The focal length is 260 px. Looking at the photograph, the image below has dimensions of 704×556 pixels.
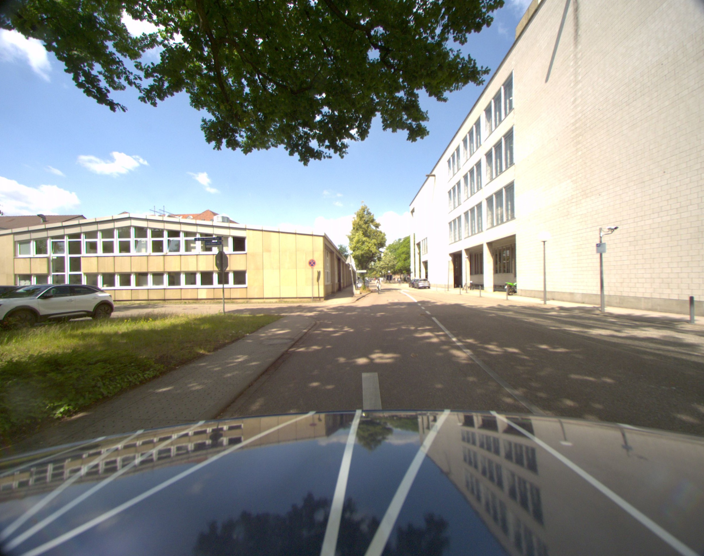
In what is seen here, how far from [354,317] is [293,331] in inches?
148

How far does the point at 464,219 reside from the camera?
29.6 metres

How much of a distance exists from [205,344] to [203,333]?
4.67 feet

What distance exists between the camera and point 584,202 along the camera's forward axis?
13.4m

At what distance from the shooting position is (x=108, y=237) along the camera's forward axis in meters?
22.0

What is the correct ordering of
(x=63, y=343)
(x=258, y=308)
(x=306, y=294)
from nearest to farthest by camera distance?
(x=63, y=343), (x=258, y=308), (x=306, y=294)

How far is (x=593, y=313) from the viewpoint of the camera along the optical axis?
11.1 metres

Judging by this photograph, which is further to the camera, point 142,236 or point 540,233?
point 142,236

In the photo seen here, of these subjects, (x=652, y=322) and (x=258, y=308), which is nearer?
(x=652, y=322)

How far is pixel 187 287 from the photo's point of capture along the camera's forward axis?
1981 centimetres

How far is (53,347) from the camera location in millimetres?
5757

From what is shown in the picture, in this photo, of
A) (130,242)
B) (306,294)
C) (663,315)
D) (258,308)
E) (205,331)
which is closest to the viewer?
(205,331)

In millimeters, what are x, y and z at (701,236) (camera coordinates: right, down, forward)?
(12145, -1456, 8702)

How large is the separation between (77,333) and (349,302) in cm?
1324

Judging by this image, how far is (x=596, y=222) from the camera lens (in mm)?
12741

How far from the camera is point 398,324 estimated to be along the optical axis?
30.8 feet

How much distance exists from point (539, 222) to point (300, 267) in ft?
54.5

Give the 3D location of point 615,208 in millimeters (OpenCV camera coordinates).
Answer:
(12230, -3222, 11715)

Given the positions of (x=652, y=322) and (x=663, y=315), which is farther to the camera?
(x=663, y=315)

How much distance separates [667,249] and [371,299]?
1580cm

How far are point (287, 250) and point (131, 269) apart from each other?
38.1ft

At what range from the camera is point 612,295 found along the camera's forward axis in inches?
469

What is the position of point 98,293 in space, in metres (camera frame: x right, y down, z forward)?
(-10.16, 0.62, 10.87)
